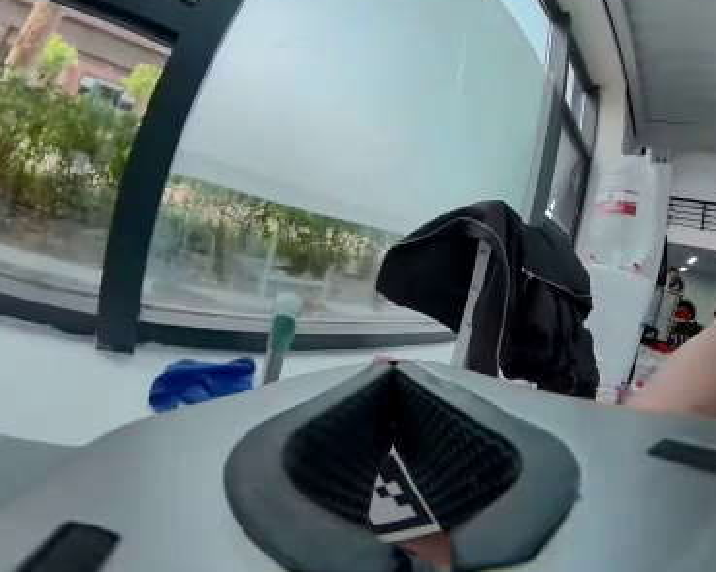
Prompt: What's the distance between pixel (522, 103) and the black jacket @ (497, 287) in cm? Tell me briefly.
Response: 142.5cm or so.

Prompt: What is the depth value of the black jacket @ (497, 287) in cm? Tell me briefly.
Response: Its depth is about 43.2cm.

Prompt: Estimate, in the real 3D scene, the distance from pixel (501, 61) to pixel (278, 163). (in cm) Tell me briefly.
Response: About 122.9cm apart.

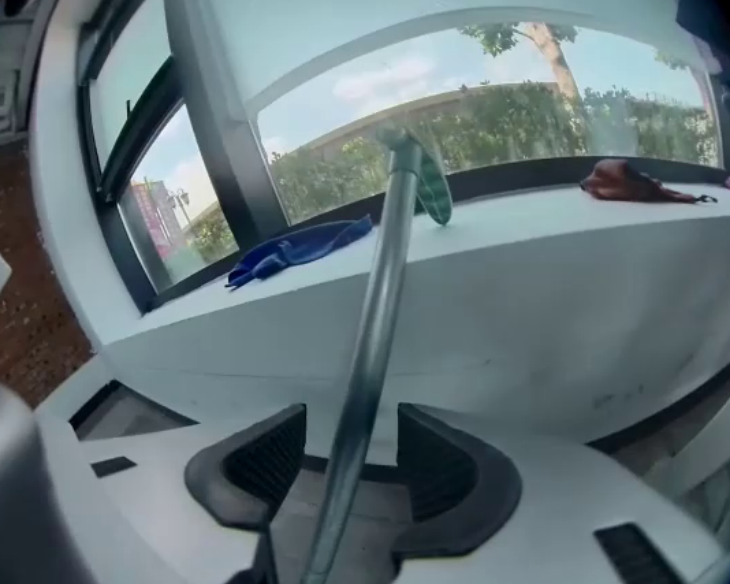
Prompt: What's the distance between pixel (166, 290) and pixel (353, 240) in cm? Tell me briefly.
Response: 85.9cm or so.

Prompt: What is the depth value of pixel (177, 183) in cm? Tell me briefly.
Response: Its depth is about 51.9cm.

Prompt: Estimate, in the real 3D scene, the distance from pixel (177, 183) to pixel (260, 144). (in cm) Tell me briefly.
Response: About 40.6cm apart.

